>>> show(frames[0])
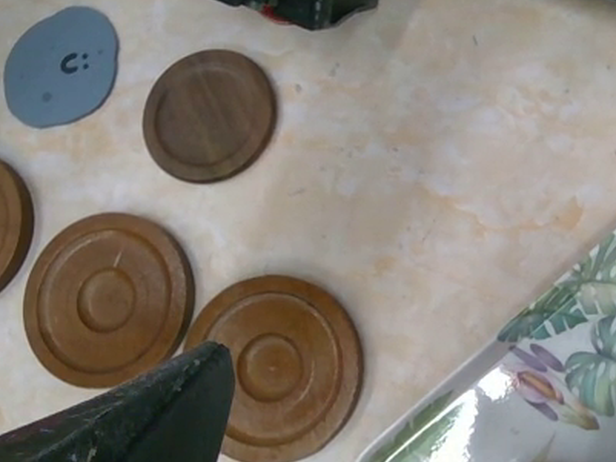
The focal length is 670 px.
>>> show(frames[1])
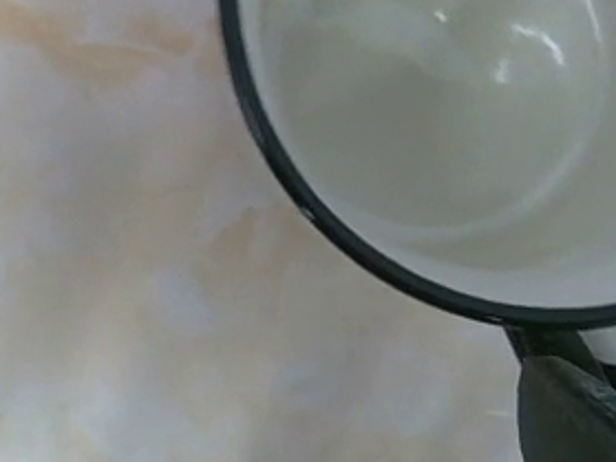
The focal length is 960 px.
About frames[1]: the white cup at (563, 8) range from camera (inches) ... 9
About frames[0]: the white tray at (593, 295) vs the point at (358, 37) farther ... point at (358, 37)
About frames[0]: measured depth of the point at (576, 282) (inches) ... 14
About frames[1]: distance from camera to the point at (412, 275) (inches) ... 5
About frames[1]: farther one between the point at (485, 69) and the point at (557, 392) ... point at (485, 69)
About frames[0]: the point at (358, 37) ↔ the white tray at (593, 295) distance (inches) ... 9
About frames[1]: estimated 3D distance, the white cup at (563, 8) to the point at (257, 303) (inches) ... 4
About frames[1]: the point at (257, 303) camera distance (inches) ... 9
